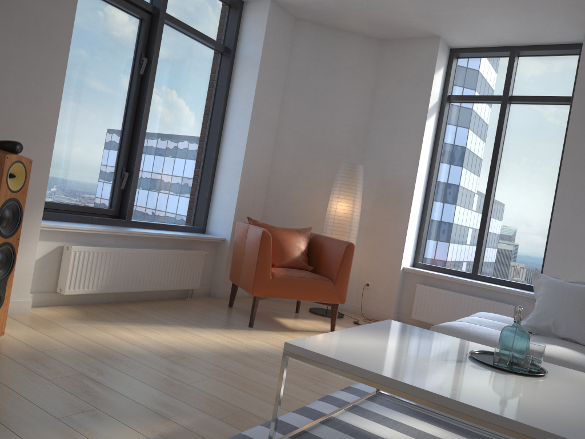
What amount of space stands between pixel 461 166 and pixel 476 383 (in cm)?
391

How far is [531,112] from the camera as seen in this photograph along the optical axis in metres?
5.10

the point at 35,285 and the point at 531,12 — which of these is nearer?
the point at 35,285

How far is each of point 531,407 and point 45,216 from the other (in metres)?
3.39

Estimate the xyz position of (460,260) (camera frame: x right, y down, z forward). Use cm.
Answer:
(178, 44, 536)

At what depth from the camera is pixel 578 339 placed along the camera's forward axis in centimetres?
324

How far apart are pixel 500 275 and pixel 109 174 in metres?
3.86

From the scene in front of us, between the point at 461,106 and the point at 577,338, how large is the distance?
2994 millimetres

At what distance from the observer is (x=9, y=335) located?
288cm

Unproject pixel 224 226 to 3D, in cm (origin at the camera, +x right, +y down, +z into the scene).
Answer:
(-68, 7, 506)

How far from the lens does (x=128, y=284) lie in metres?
4.11

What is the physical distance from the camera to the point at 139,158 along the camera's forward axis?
14.3ft

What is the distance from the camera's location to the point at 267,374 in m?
2.97

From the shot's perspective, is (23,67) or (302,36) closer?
(23,67)

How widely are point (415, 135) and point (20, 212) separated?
150 inches

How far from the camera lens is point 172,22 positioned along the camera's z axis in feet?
14.9

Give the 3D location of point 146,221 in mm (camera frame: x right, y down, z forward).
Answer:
(-1338, 18, 4643)

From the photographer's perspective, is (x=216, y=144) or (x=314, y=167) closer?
(x=216, y=144)

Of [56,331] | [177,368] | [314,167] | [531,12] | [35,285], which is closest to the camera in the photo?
[177,368]

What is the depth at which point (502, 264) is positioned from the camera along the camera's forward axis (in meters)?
5.13

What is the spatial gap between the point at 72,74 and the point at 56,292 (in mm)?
1662

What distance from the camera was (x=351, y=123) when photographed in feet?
18.1

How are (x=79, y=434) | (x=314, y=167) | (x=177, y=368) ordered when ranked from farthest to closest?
1. (x=314, y=167)
2. (x=177, y=368)
3. (x=79, y=434)
